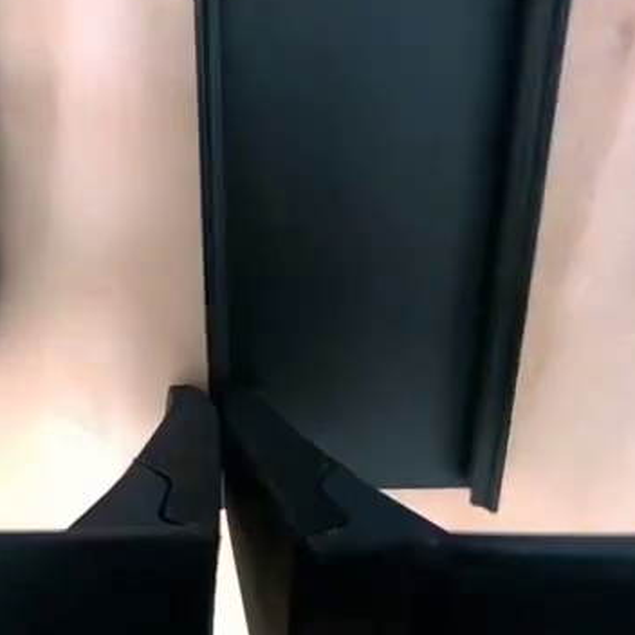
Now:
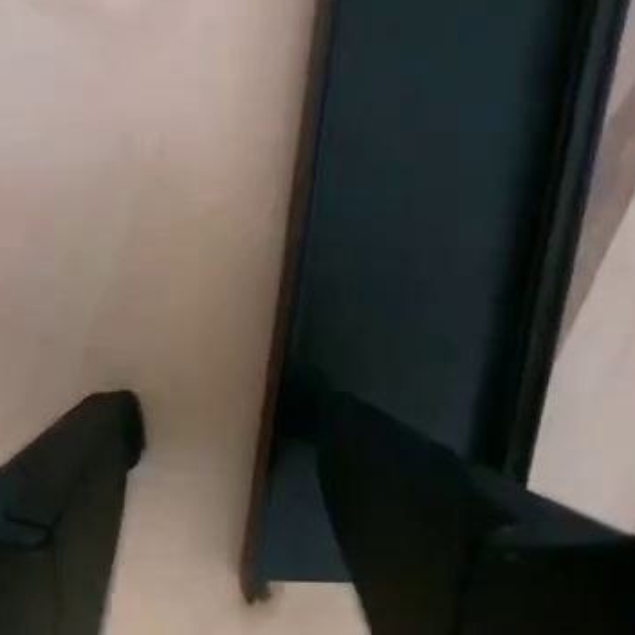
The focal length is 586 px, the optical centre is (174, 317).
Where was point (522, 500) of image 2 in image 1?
on the gripper
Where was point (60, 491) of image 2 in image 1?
on the gripper
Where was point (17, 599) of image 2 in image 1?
on the gripper
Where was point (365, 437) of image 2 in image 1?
on the gripper
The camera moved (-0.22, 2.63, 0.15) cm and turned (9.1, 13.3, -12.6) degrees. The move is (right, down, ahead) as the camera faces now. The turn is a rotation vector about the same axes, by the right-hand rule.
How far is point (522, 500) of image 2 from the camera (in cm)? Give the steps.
In image 1: it moves with the camera, so can't triangulate
Depth by eye ≈ 6.5 cm
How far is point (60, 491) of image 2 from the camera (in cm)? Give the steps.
In image 1: it moves with the camera, so can't triangulate
Depth by eye ≈ 6.7 cm
